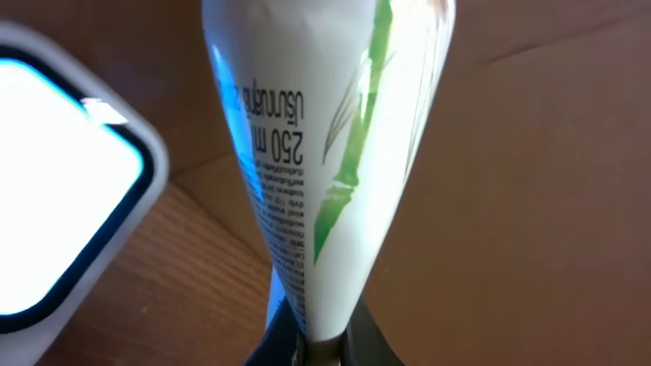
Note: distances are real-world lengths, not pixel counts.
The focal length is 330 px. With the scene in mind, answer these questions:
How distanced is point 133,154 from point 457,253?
0.278 meters

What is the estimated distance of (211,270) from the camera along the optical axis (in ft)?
0.882

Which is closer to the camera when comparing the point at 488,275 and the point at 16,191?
the point at 16,191

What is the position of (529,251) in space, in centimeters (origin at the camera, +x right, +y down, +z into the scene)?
(18.3, 6.2, 29.0)

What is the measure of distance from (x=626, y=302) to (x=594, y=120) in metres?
0.240

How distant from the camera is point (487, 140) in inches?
8.35

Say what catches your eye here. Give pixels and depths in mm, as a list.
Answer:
- white scanner (56,203): 120 mm
- white tube (326,153): 54 mm

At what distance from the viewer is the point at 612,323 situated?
0.350 meters

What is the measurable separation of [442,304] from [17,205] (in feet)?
1.268

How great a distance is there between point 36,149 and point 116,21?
103mm

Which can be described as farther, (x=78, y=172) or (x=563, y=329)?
(x=563, y=329)

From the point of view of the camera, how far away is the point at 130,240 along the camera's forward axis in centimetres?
21.7

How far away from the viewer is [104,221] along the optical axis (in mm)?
133

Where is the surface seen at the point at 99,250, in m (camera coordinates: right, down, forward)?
(-0.090, 0.028, 0.132)

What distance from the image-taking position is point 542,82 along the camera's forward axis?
179mm

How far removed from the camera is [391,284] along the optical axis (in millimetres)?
365

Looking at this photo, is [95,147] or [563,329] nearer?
[95,147]

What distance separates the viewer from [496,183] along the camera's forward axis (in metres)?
0.238
